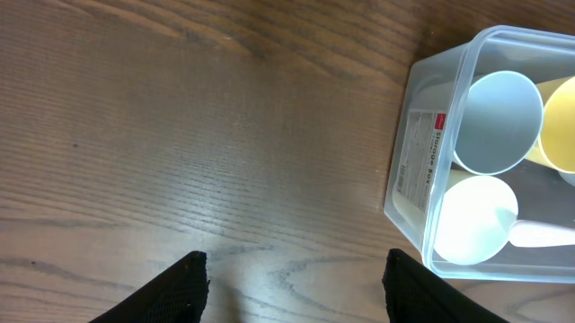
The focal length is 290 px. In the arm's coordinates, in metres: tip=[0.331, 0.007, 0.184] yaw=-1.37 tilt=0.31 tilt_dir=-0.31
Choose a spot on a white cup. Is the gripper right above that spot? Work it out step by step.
White cup: at (480, 207)
Where the gripper would land: (257, 160)
Error right in the picture ≈ 0.168 m
Error up in the picture ≈ -0.024 m
Picture right, in the arm's axes = (cos(yaw), sin(yaw)) = (cos(-1.37), sin(-1.37)) = (0.199, -0.980)
Picture up, in the arm's axes = (-sin(yaw), cos(yaw)) = (0.980, 0.199)
Move = error right · picture right + error up · picture up = 0.168 · (0.199, -0.980) + (-0.024) · (0.980, 0.199) = (0.010, -0.169) m
New position = tip + move = (0.331, 0.007) + (0.010, -0.169) = (0.341, -0.162) m
Distance to move = √(0.010² + (-0.169)²) = 0.169 m
Lined up (within 0.02 m)? 0.169 ≥ 0.02, so no
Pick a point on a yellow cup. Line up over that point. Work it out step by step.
Yellow cup: at (552, 152)
Where the gripper would land: (257, 160)
Error right in the picture ≈ 0.227 m
Error up in the picture ≈ 0.018 m
Picture right, in the arm's axes = (cos(yaw), sin(yaw)) = (cos(-1.37), sin(-1.37)) = (0.199, -0.980)
Picture up, in the arm's axes = (-sin(yaw), cos(yaw)) = (0.980, 0.199)
Move = error right · picture right + error up · picture up = 0.227 · (0.199, -0.980) + 0.018 · (0.980, 0.199) = (0.063, -0.219) m
New position = tip + move = (0.331, 0.007) + (0.063, -0.219) = (0.394, -0.212) m
Distance to move = √(0.063² + (-0.219)²) = 0.228 m
Lined up to begin with (within 0.02 m)? 0.228 ≥ 0.02, so no
